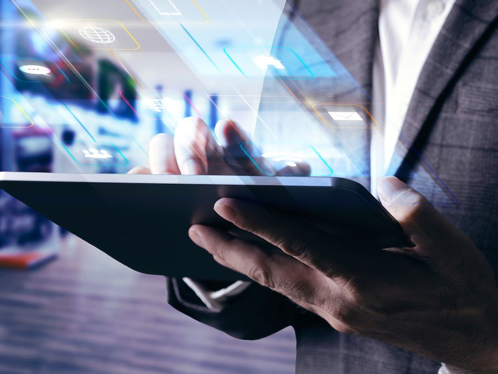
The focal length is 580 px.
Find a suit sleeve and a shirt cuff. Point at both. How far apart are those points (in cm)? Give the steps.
Suit sleeve: at (237, 310), depth ~ 47.0 cm
Shirt cuff: at (214, 296), depth ~ 47.4 cm
Difference in the image plane ~ 2.1 cm
Depth difference = 47.4 - 47.0 = 0.4 cm
Distance = sqrt(difference in the image plane**2 + depth difference**2) = sqrt(2.1**2 + 0.4**2) = 2.1 cm
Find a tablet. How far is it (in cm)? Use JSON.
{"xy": [188, 201], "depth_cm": 29.6}
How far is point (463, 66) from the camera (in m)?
0.432
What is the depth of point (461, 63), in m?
0.428
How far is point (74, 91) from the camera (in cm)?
34.8
